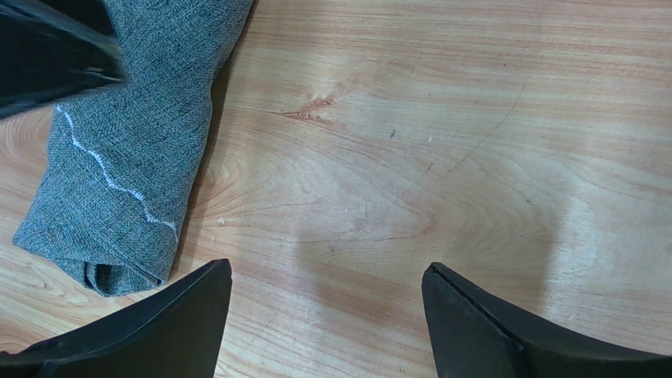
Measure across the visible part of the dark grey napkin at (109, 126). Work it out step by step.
True size ≈ 6.3 cm
Edges: (55, 110), (202, 155)
Size in pixels = √((202 - 55)² + (155 - 110)²) = 154 px
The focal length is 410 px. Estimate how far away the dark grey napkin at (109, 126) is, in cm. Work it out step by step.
Distance from the camera = focal length × true size / size in pixels = 410 × 6.3 / 154 = 16.8 cm
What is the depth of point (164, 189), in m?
0.178
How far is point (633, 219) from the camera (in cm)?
13.7
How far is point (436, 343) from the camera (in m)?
0.131
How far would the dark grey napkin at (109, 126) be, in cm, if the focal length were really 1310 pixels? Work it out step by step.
Distance from the camera = focal length × true size / size in pixels = 1310 × 6.3 / 154 = 53.6 cm
